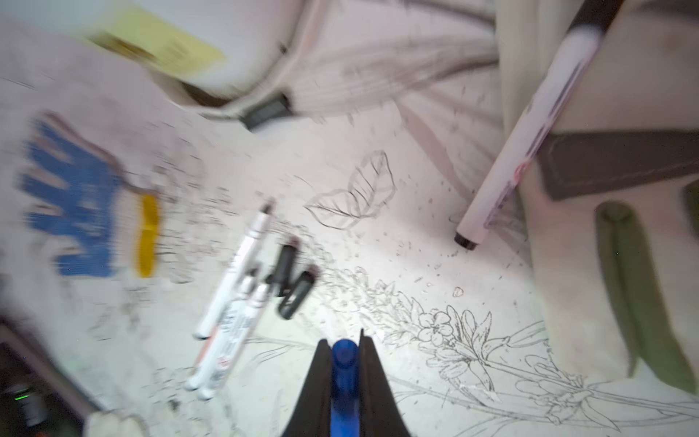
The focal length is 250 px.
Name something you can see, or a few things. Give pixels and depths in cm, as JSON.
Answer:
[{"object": "blue pen cap", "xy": [343, 363], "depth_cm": 7.8}, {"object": "blue-dotted glove", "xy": [75, 204], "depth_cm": 25.5}]

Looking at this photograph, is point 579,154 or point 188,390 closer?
point 579,154

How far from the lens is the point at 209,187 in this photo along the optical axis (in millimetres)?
205

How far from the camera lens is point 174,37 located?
11.6 cm

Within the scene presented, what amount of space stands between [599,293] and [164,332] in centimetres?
32.9

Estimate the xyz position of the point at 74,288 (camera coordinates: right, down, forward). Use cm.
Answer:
(-30.4, 8.1, 27.7)

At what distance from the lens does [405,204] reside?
0.514 feet

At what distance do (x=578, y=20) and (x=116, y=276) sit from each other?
39.0cm

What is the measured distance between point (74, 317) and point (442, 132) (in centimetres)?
42.0

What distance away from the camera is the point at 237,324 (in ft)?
0.631

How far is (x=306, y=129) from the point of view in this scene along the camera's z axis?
0.174 metres

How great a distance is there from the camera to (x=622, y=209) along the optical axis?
0.384 ft

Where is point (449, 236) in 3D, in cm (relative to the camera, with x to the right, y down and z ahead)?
(6.5, 1.4, 15.0)

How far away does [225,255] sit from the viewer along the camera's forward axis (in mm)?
206

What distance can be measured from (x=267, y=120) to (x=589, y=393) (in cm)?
24.6

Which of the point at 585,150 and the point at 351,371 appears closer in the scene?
the point at 351,371

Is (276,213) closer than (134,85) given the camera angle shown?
Yes

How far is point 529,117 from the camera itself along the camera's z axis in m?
0.117
